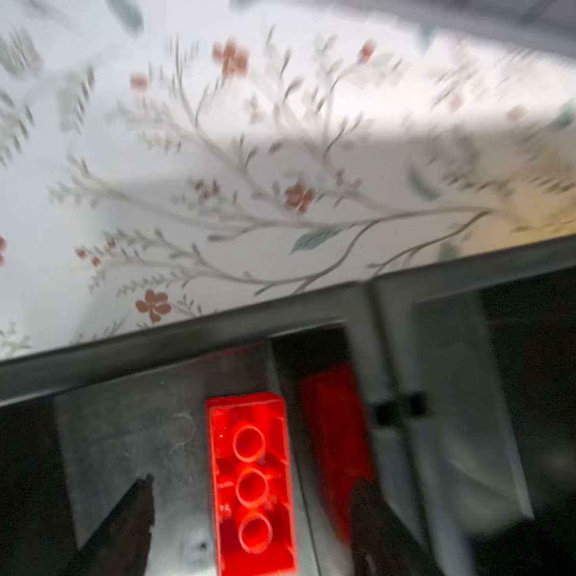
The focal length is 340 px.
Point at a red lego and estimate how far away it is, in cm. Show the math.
Pixel: (252, 490)
Endpoints: (212, 493), (291, 487)
Size in pixels = √((291 - 212)² + (493 - 487)²) = 79 px
Real size ≈ 3.1 cm
Distance from the camera = focal length × real size / size in pixels = 340 × 3.1 / 79 = 13.3 cm
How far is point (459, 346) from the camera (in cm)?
18.7
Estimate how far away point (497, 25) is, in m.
0.23
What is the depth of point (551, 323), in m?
0.16
